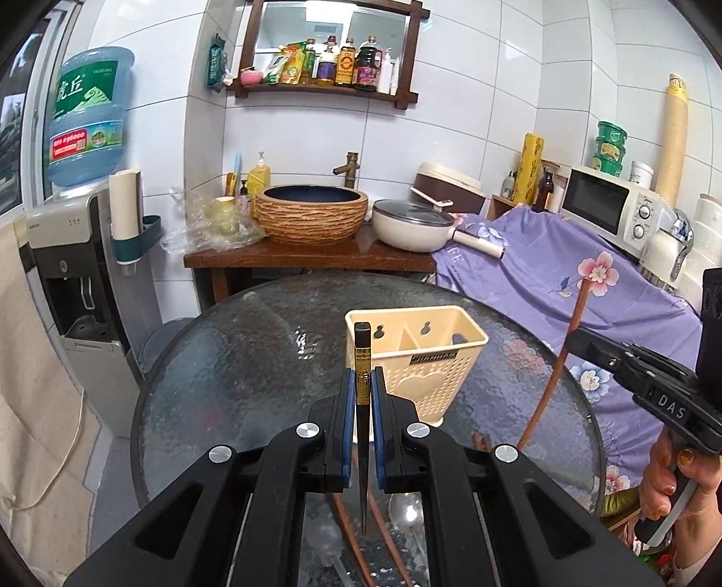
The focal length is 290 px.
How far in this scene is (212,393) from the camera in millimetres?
354

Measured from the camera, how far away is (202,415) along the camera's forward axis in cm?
31.8

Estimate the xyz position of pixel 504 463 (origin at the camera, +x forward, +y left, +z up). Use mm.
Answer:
(59, -39, -45)

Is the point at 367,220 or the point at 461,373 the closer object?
the point at 461,373

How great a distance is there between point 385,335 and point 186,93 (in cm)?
84.6

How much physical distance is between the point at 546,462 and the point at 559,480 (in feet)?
0.124

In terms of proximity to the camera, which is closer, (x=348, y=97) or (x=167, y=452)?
(x=167, y=452)

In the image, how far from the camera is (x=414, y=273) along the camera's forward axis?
3.074ft

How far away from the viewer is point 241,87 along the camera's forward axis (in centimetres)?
81.9

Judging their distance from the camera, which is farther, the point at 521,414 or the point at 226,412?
the point at 521,414

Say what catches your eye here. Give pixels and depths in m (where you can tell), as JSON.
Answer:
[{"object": "round glass table", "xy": [226, 361]}, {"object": "black gold-banded chopstick", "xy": [364, 361], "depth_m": 0.115}]

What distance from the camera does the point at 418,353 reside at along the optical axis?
0.256 m

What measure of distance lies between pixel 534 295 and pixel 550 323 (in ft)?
0.342

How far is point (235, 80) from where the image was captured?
79.6 centimetres

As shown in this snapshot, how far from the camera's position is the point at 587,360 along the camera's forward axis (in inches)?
5.64

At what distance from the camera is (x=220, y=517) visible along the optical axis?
0.149ft

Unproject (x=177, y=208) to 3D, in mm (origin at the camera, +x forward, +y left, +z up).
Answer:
(713, 561, 265)

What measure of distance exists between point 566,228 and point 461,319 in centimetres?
91.1
